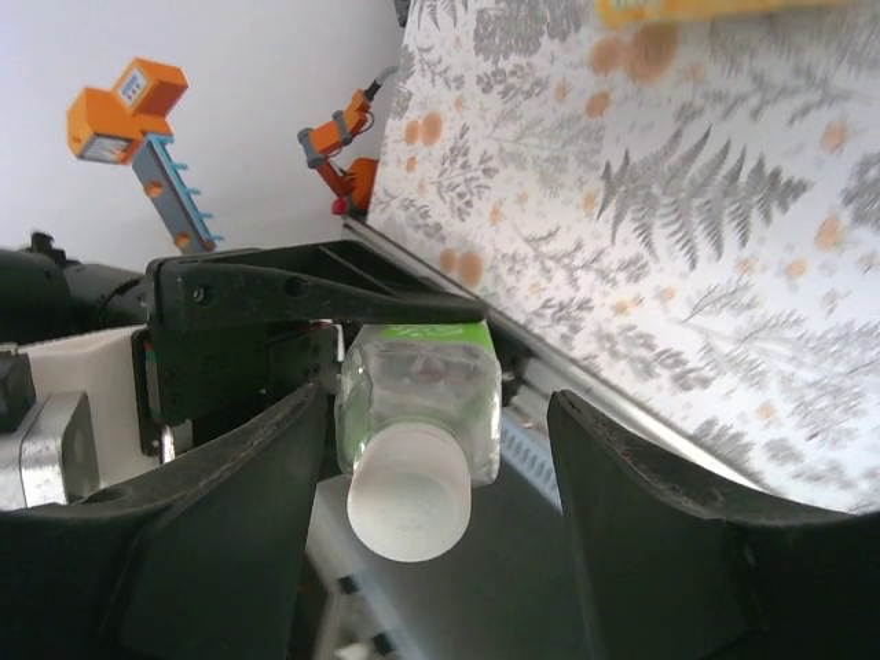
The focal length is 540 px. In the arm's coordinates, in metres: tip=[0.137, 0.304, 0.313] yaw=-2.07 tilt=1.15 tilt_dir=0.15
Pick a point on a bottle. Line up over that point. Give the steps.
Bottle: pixel (420, 385)
Going straight down, the gripper lands at: (835, 345)
Offset right in the image ~ -0.016 m
Offset up in the image ~ 0.000 m
Image right, in the arm's axes = (cos(yaw), sin(yaw)) = (cos(-2.07), sin(-2.07)) = (-0.479, -0.878)
Image up, in the arm's axes = (-sin(yaw), cos(yaw)) = (0.878, -0.479)
Move = offset right * image right + offset up * image up = -0.016 * (-0.479, -0.878) + 0.000 * (0.878, -0.479) = (0.008, 0.014) m
Target = tip + move = (0.137, 0.304) + (0.008, 0.014) = (0.145, 0.318) m
Distance to move = sqrt(0.008**2 + 0.014**2) = 0.016 m
Lined up to begin with (within 0.02 m)? 0.016 < 0.02, so yes
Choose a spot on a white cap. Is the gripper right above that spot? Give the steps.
White cap: pixel (410, 484)
Going straight down, the gripper lands at: (835, 345)
Offset right in the image ~ 0.008 m, ignoring height (the point only appears left of the landing spot because of the viewpoint)
Offset up in the image ~ -0.019 m
Image right, in the arm's axes = (cos(yaw), sin(yaw)) = (cos(-2.07), sin(-2.07)) = (-0.479, -0.878)
Image up, in the arm's axes = (-sin(yaw), cos(yaw)) = (0.878, -0.479)
Move = offset right * image right + offset up * image up = 0.008 * (-0.479, -0.878) + (-0.019) * (0.878, -0.479) = (-0.021, 0.002) m
Target = tip + move = (0.137, 0.304) + (-0.021, 0.002) = (0.116, 0.306) m
Distance to move = sqrt((-0.021)**2 + 0.002**2) = 0.021 m
Lined up (within 0.02 m)? 0.021 >= 0.02, so no
